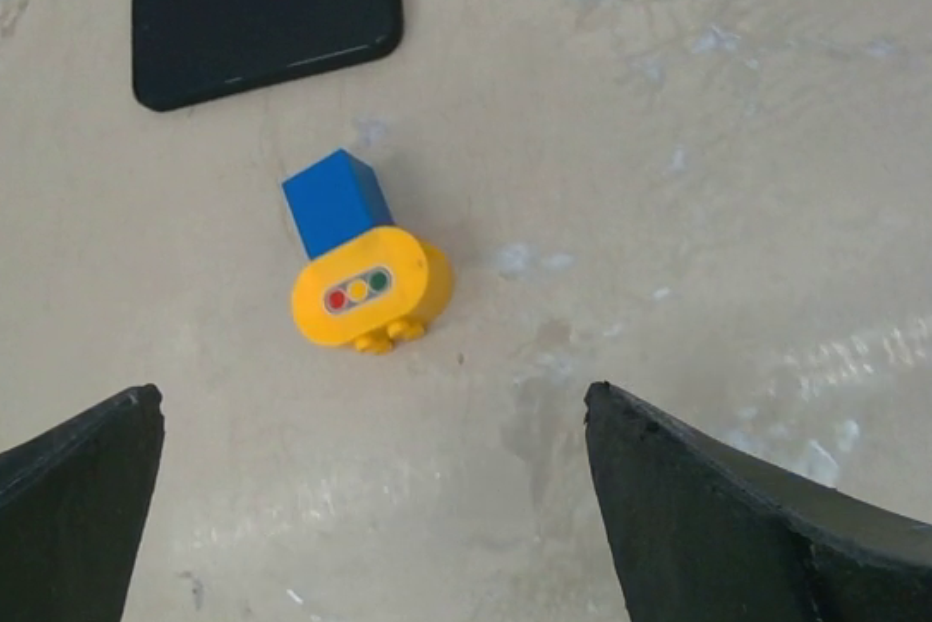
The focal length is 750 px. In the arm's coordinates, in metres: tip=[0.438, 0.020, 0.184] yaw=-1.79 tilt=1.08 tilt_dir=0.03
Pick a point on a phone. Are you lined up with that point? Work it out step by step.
Phone: at (273, 9)
Spot straight below the gripper: (547, 458)
Offset right in the image ~ -0.114 m
Offset up in the image ~ 0.213 m
Image right, in the arm's axes = (cos(yaw), sin(yaw)) = (cos(-1.79), sin(-1.79)) = (-0.217, -0.976)
Image up, in the arm's axes = (-sin(yaw), cos(yaw)) = (0.976, -0.217)
Move = offset right * image right + offset up * image up = -0.114 * (-0.217, -0.976) + 0.213 * (0.976, -0.217) = (0.233, 0.065) m
New position = tip + move = (0.438, 0.020) + (0.233, 0.065) = (0.671, 0.085) m
Distance to move = sqrt(0.233**2 + 0.065**2) = 0.242 m
Lined up (within 0.02 m)? 0.242 >= 0.02, so no
